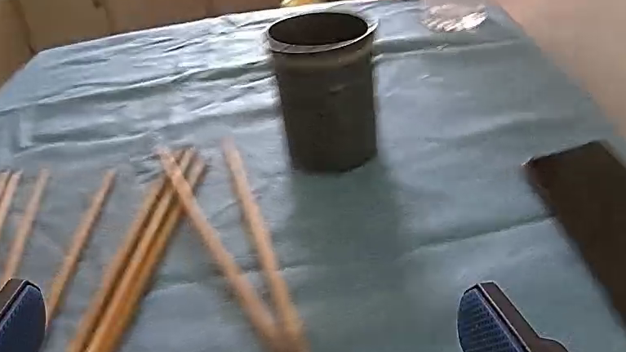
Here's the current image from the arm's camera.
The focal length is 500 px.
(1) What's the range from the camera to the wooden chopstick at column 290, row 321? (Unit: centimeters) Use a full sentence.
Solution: The range from the camera to the wooden chopstick at column 290, row 321 is 24.9 cm.
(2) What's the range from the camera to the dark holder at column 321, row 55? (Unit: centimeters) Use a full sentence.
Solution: The range from the camera to the dark holder at column 321, row 55 is 31.8 cm.
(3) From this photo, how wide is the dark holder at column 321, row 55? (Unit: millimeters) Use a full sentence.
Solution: Width-wise, the dark holder at column 321, row 55 comes in at 67 mm.
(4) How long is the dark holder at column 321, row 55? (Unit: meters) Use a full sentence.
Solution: Measured along its longest side, the dark holder at column 321, row 55 is about 0.124 m.
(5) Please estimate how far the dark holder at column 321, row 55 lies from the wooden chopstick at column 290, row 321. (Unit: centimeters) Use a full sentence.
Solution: The distance of the dark holder at column 321, row 55 from the wooden chopstick at column 290, row 321 is about 16.5 cm.
